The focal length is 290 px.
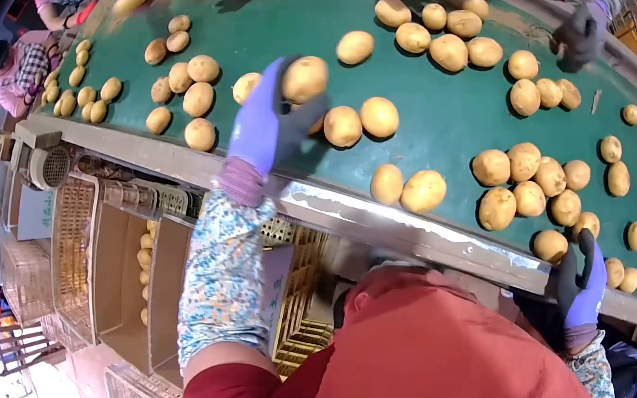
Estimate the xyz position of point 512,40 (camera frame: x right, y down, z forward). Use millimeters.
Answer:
(329, -314, 389)

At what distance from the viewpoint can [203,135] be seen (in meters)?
0.417

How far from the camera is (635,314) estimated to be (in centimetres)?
24.8

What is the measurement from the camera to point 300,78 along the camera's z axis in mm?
280

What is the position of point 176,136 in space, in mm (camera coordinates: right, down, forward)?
(-261, -118, 473)

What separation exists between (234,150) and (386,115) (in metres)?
0.204

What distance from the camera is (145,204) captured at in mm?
862

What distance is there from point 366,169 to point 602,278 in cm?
38.0

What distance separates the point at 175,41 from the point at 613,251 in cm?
92.1

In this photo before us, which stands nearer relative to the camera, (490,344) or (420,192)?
(490,344)

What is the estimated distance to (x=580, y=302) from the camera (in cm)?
24.1

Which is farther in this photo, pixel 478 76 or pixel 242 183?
pixel 478 76

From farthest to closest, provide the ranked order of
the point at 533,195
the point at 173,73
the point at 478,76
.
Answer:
1. the point at 173,73
2. the point at 478,76
3. the point at 533,195

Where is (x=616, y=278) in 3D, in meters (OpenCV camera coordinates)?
(0.495, 0.119, 0.278)

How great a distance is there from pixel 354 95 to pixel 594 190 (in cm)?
45.8

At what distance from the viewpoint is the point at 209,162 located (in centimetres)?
41.3

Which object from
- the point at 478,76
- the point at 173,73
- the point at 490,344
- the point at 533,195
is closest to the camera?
the point at 490,344

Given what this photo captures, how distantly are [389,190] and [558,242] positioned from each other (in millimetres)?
268

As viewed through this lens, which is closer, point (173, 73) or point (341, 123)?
point (341, 123)

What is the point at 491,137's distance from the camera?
0.382 meters

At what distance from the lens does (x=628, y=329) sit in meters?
0.687

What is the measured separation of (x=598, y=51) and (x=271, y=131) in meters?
0.556

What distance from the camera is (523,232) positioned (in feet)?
1.209
